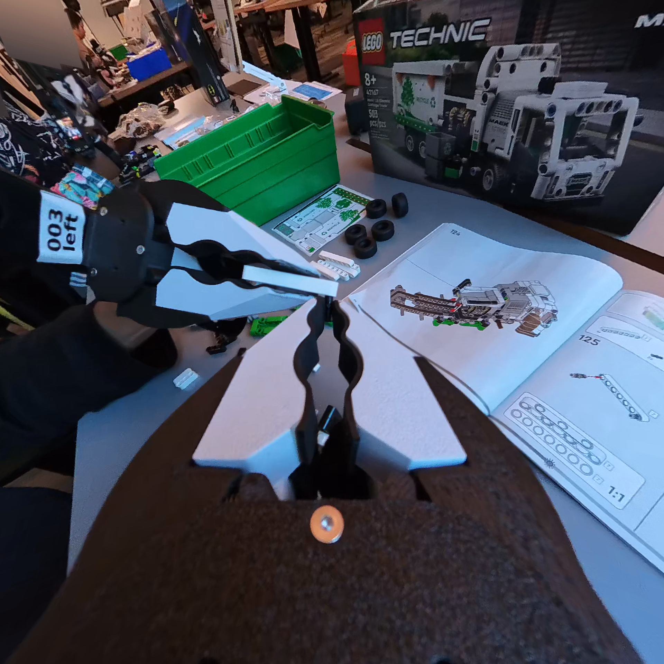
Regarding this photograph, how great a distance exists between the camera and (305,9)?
2935 mm

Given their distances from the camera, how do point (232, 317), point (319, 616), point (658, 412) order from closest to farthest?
point (319, 616), point (232, 317), point (658, 412)

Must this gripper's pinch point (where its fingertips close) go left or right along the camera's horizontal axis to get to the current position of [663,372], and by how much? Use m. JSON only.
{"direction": "right", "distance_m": 0.242}

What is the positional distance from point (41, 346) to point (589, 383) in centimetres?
49.4

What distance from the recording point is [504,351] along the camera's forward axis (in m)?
0.23

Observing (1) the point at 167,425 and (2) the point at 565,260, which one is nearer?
(1) the point at 167,425

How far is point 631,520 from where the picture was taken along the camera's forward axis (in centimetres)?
16.9

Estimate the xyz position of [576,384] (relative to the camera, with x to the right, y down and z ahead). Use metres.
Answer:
(0.185, 0.040, 0.211)

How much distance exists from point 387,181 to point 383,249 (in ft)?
0.55

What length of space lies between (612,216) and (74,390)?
584mm

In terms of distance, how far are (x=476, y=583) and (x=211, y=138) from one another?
674mm

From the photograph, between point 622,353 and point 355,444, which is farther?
point 622,353

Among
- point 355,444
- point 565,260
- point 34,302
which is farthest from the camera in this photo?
point 34,302

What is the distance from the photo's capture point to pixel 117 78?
6.976 ft

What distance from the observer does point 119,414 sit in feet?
1.06

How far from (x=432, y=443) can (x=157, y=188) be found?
20.6 cm

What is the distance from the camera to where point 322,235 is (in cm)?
42.0

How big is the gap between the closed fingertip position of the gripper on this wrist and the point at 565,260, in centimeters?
25.0

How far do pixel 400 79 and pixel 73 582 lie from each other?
0.48 m

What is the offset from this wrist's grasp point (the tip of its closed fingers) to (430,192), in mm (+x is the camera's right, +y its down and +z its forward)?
(146, -191, 259)

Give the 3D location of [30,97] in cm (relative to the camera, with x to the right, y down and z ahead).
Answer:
(-88.1, -68.6, 81.4)

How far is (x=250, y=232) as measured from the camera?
0.16 metres

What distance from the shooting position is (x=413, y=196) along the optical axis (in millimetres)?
416

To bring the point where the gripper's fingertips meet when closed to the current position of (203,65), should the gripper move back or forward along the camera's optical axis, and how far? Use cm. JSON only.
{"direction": "forward", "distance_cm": 88.1}

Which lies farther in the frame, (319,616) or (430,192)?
(430,192)

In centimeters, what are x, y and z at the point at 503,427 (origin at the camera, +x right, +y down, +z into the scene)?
(12.8, 7.1, 20.8)

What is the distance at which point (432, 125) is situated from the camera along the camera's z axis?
1.156 ft
